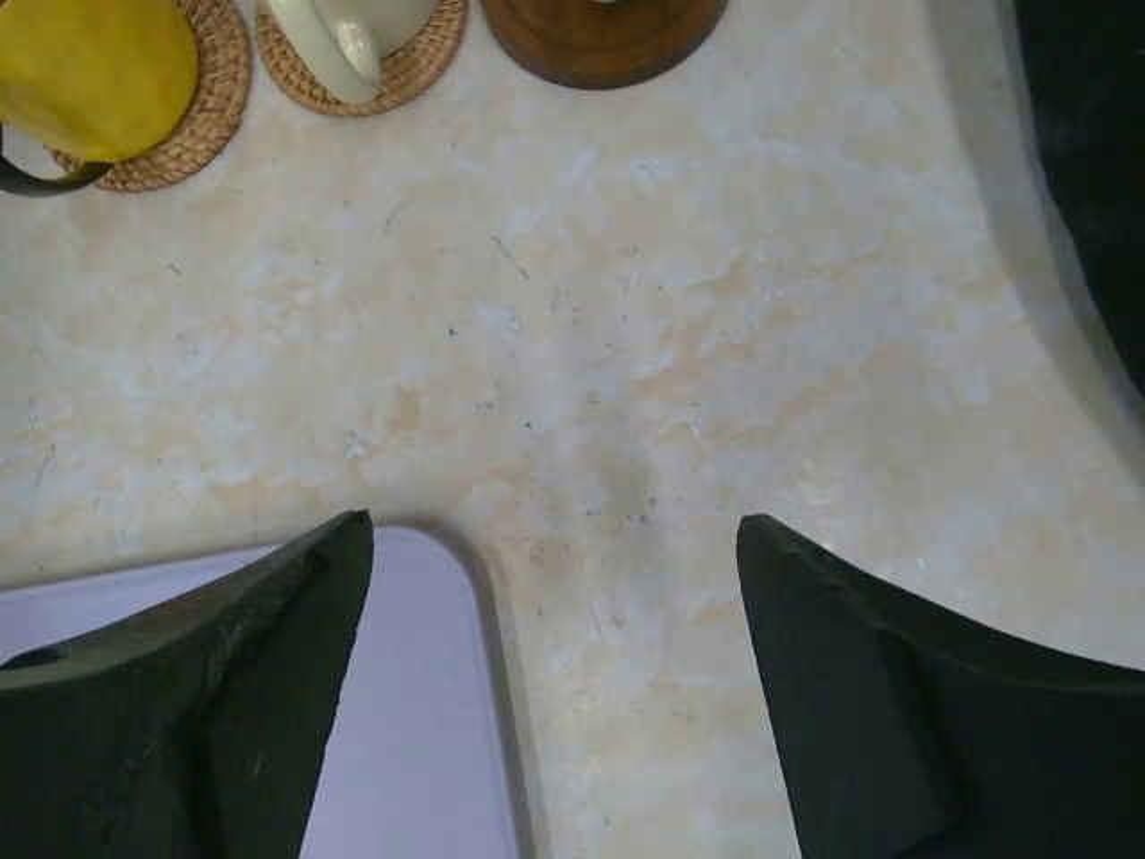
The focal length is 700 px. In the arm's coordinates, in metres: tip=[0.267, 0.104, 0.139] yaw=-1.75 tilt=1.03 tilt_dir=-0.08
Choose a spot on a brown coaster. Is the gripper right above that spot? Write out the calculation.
Brown coaster: at (412, 70)
Going straight down, the gripper lands at: (611, 536)
Gap right in the picture ≈ -0.081 m
Gap up in the picture ≈ 0.197 m
Picture right, in the arm's axes = (cos(yaw), sin(yaw)) = (cos(-1.75), sin(-1.75)) = (-0.178, -0.984)
Picture up, in the arm's axes = (-sin(yaw), cos(yaw)) = (0.984, -0.178)
Move = gap right * picture right + gap up * picture up = -0.081 * (-0.178, -0.984) + 0.197 * (0.984, -0.178) = (0.208, 0.045) m
Goal = tip + move = (0.267, 0.104) + (0.208, 0.045) = (0.475, 0.149) m
Distance to move = sqrt(0.208^2 + 0.045^2) = 0.213 m
Lined up (within 0.02 m)? 0.213 >= 0.02, so no
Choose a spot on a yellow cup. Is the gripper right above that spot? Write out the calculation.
Yellow cup: at (97, 72)
Going straight down, the gripper lands at: (611, 536)
Gap right in the picture ≈ -0.185 m
Gap up in the picture ≈ 0.172 m
Picture right, in the arm's axes = (cos(yaw), sin(yaw)) = (cos(-1.75), sin(-1.75)) = (-0.178, -0.984)
Picture up, in the arm's axes = (-sin(yaw), cos(yaw)) = (0.984, -0.178)
Move = gap right * picture right + gap up * picture up = -0.185 * (-0.178, -0.984) + 0.172 * (0.984, -0.178) = (0.202, 0.151) m
Goal = tip + move = (0.267, 0.104) + (0.202, 0.151) = (0.469, 0.255) m
Distance to move = sqrt(0.202^2 + 0.151^2) = 0.252 m
Lined up (within 0.02 m)? 0.252 >= 0.02, so no
